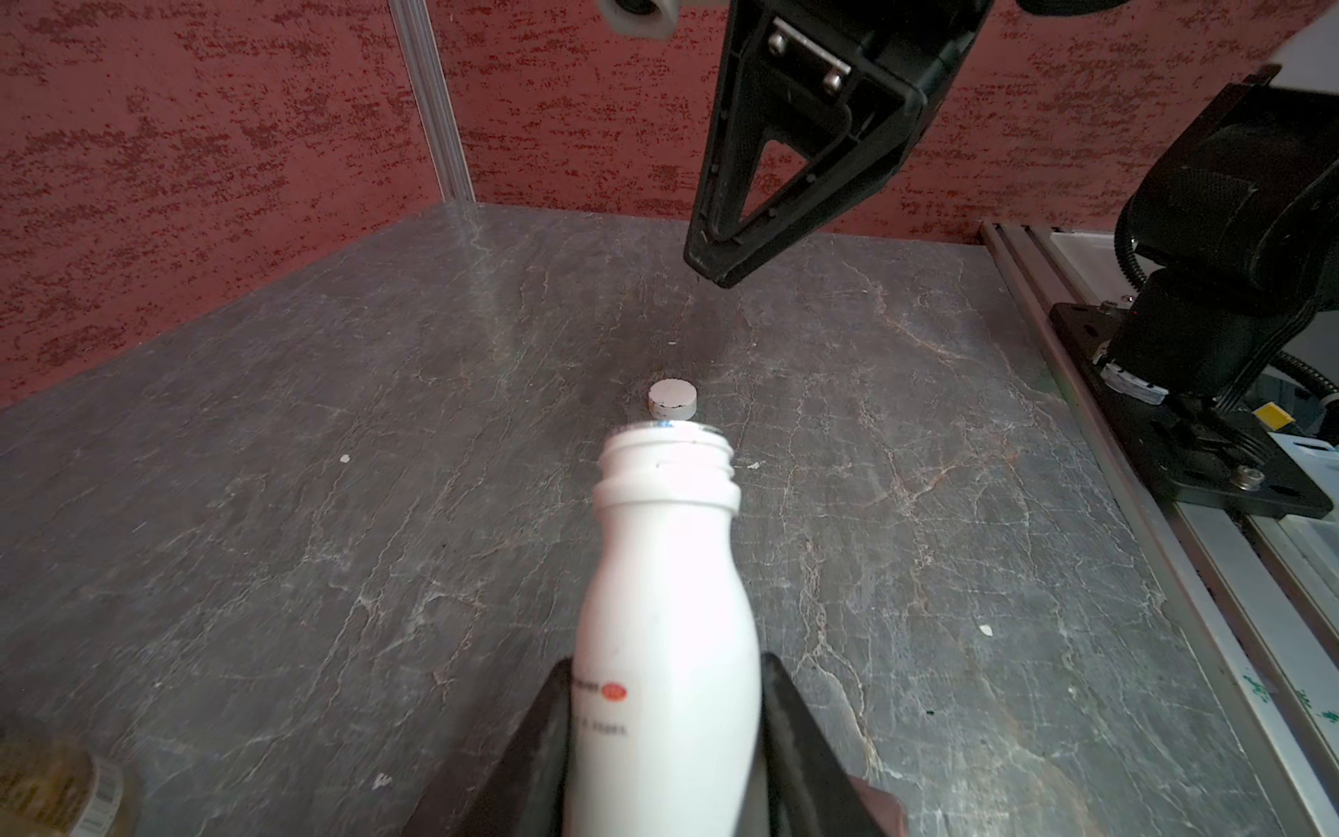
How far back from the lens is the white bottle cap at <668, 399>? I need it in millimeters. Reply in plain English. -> The depth is 305 millimeters.
